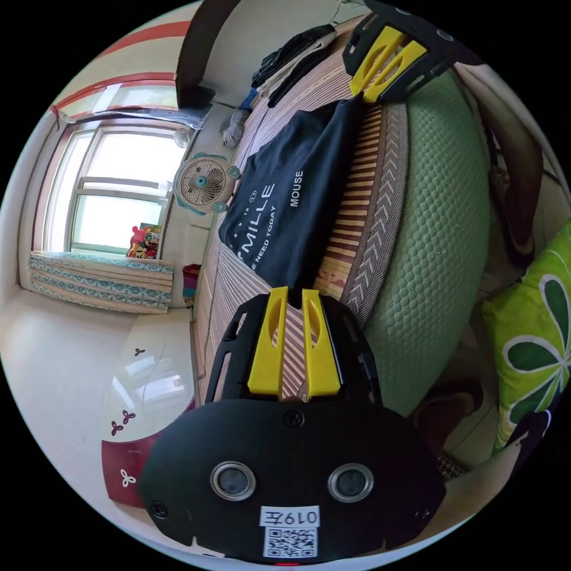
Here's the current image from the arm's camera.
Input: Where along the depth axis is the spot at pixel [301, 166], counting from the camera? Roughly is fine.
Output: Around 237 mm.
Input: Where along the depth axis is the spot at pixel [195, 285], counting from the camera? Roughly is fine.
Output: Around 2194 mm.
Input: Where along the depth axis is the spot at pixel [330, 282], counting from the camera? Roughly is fine.
Output: Around 212 mm.
Input: Where along the depth axis is the spot at pixel [184, 194], counting from the camera? Roughly is fine.
Output: Around 791 mm.
Input: Where along the depth axis is the spot at pixel [157, 229], counting from the camera? Roughly is fine.
Output: Around 1770 mm.
Input: Where along the depth axis is the spot at pixel [194, 341], counting from the camera? Roughly is fine.
Output: Around 1614 mm.
